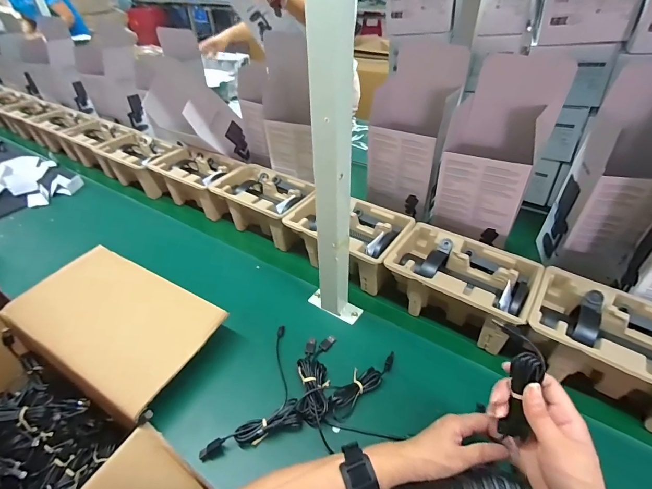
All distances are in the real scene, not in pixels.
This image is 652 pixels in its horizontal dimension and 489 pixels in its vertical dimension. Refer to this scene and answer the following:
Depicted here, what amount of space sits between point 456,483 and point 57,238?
0.96 m

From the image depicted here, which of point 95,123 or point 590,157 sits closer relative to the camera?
point 590,157

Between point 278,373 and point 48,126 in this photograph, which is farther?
point 48,126

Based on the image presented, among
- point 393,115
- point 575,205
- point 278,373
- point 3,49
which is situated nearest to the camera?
point 278,373

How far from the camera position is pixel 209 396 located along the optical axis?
521 millimetres

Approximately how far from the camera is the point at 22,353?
65.3 centimetres

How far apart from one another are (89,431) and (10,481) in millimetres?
113

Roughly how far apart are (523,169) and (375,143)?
298 mm

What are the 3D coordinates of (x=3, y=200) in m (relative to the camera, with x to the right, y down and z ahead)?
(-0.877, -0.119, 0.944)

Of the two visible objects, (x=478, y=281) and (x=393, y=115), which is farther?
(x=393, y=115)

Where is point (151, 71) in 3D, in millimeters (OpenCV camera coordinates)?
(-440, -435, 872)

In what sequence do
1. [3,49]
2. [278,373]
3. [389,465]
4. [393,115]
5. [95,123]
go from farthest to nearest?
[3,49]
[95,123]
[393,115]
[278,373]
[389,465]

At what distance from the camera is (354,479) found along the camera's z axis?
0.38 metres

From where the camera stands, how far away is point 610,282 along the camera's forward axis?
628 mm

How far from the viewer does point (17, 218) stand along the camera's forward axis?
0.90 m

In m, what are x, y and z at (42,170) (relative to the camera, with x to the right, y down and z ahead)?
(-0.862, -0.224, 1.055)

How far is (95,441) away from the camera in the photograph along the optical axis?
0.63 meters

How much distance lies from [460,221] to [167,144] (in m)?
0.81

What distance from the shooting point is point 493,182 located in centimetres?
62.9

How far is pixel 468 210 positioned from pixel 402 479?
0.48m

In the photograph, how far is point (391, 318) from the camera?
636 mm

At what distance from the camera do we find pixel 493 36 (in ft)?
2.52

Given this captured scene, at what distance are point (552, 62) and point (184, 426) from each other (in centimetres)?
80.8
